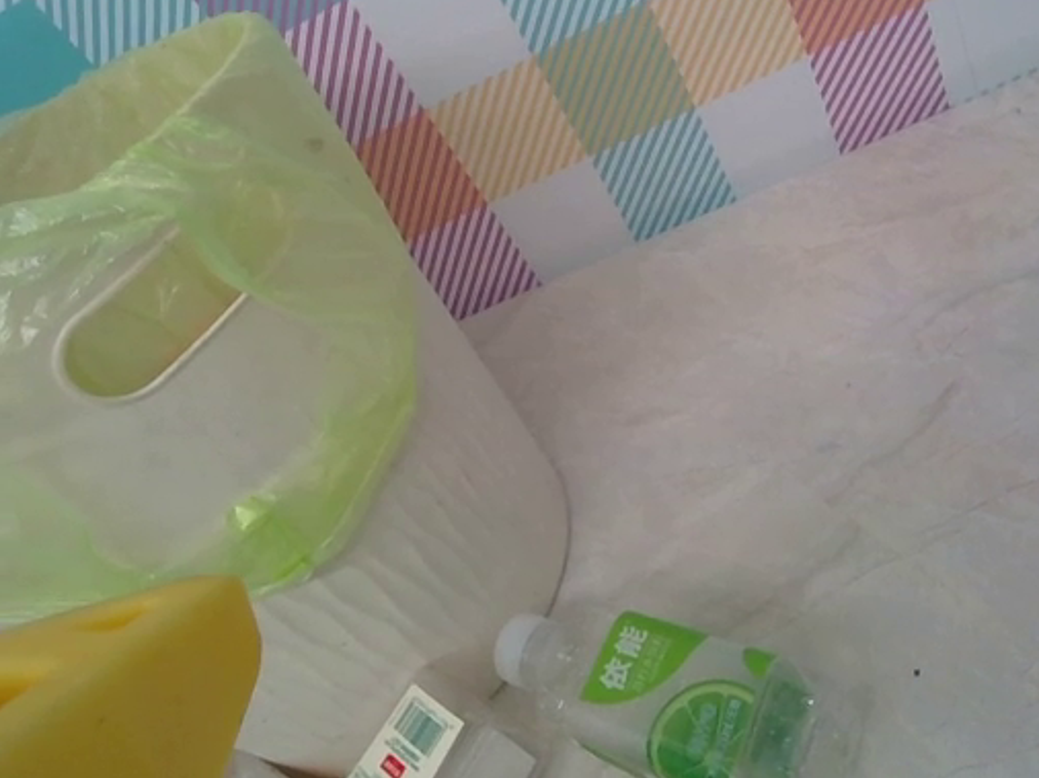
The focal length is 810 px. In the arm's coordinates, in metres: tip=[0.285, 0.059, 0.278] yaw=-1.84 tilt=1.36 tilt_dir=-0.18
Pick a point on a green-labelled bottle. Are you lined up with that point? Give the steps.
Green-labelled bottle: at (672, 707)
Where the gripper would land, going straight down: below the picture
Offset right in the picture ~ -0.083 m
Offset up in the picture ~ 0.089 m
Picture right, in the arm's axes = (cos(yaw), sin(yaw)) = (cos(-1.84), sin(-1.84)) = (-0.266, -0.964)
Picture up, in the arm's axes = (-sin(yaw), cos(yaw)) = (0.964, -0.266)
Move = offset right * picture right + offset up * picture up = -0.083 * (-0.266, -0.964) + 0.089 * (0.964, -0.266) = (0.108, 0.056) m
Target = tip + move = (0.285, 0.059) + (0.108, 0.056) = (0.393, 0.115) m
Distance to move = sqrt(0.108**2 + 0.056**2) = 0.122 m
Lined up (within 0.02 m)? 0.122 >= 0.02, so no
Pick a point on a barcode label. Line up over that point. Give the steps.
Barcode label: at (421, 742)
Where the gripper would land, going straight down: below the picture
Offset right in the picture ~ -0.189 m
Offset up in the picture ~ 0.090 m
Picture right, in the arm's axes = (cos(yaw), sin(yaw)) = (cos(-1.84), sin(-1.84)) = (-0.266, -0.964)
Picture up, in the arm's axes = (-sin(yaw), cos(yaw)) = (0.964, -0.266)
Move = offset right * picture right + offset up * picture up = -0.189 * (-0.266, -0.964) + 0.090 * (0.964, -0.266) = (0.137, 0.158) m
Target = tip + move = (0.285, 0.059) + (0.137, 0.158) = (0.422, 0.217) m
Distance to move = sqrt(0.137**2 + 0.158**2) = 0.209 m
Lined up before moving (within 0.02 m)? 0.209 >= 0.02, so no
